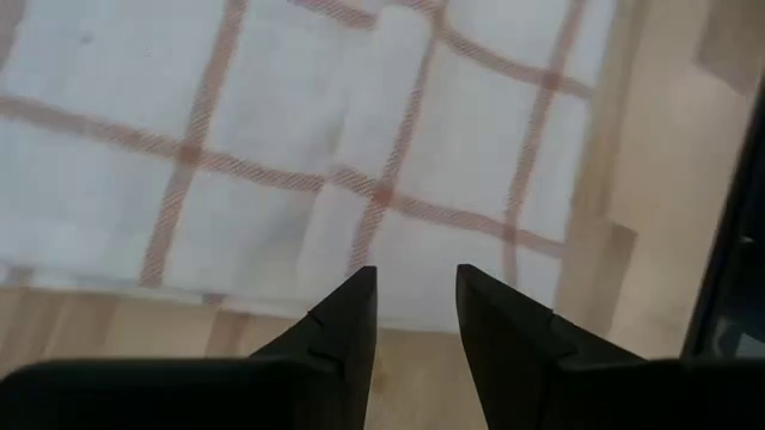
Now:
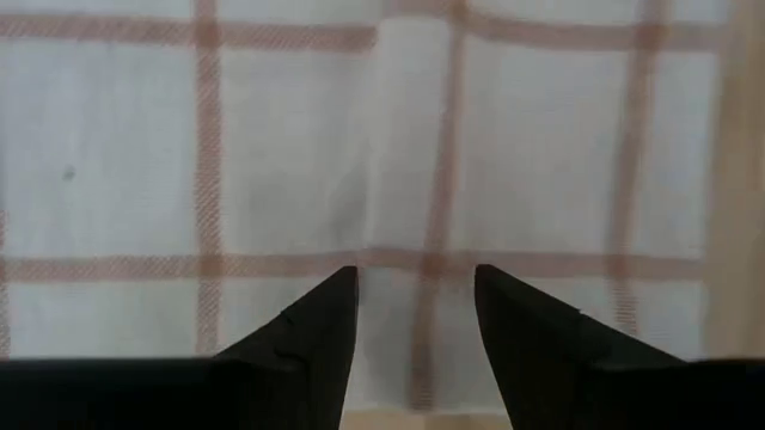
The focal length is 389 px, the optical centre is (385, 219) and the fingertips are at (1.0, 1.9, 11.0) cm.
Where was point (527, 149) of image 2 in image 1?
[462, 135]
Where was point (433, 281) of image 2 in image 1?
[380, 209]
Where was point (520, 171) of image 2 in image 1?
[454, 149]
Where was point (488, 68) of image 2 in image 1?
[449, 70]
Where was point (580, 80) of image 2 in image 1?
[504, 96]
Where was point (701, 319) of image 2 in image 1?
[558, 286]
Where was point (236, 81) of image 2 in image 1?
[259, 15]
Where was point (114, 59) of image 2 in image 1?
out of view
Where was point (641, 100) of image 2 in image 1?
[540, 122]
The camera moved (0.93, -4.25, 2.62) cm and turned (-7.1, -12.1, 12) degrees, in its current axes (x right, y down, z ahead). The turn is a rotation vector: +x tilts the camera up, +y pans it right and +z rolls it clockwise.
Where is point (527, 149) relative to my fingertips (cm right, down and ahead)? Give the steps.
In image 1: (462, 135)
Lens distortion: small
Corrected for the turn = (462, 135) rotated by (7.1, 12.1, -12) degrees = (530, 51)
Parallax in y = 51 - 149 = -98 px
Pixels from centre = 51 - 219 = -168 px
Depth = (focal length · move down - pixels from centre · move ahead) / parallax = (389 · (-4.25) - (-168) · 2.62) / (-98) = (-1653.25 - (-440.16)) / (-98) = -1213.09 / (-98) = 12.4 cm
Right of the camera = (x - centre x) · depth / focal length = (527 - 385) · 12.4 / 389 = 4.5 cm
Down from the camera = (y - centre y) · depth / focal length = (149 - 219) · 12.4 / 389 = -2.2 cm
Offset = (right, down, depth) - fingertips = (4.5, -2.2, 12.4) - (1.0, 1.9, 11.0) = (3.5, -4.1, 1.4) cm
Between the fingers? no
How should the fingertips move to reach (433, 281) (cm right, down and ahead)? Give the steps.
In image 1: (380, 209)
Lens distortion: small
Corrected for the turn = (380, 209) rotated by (7.1, 12.1, -12) degrees = (456, 152)
Parallax in y = 152 - 281 = -129 px
Pixels from centre = 152 - 219 = -67 px
Depth = (focal length · move down - pixels from centre · move ahead) / parallax = (389 · (-4.25) - (-67) · 2.62) / (-129) = (-1653.25 - (-175.54)) / (-129) = -1477.71 / (-129) = 11.5 cm
Right of the camera = (x - centre x) · depth / focal length = (433 - 385) · 11.5 / 389 = 1.4 cm
Down from the camera = (y - centre y) · depth / focal length = (281 - 219) · 11.5 / 389 = 1.8 cm
Offset = (right, down, depth) - fingertips = (1.4, 1.8, 11.5) - (1.0, 1.9, 11.0) = (0.4, -0.1, 0.5) cm
Between the fingers? yes
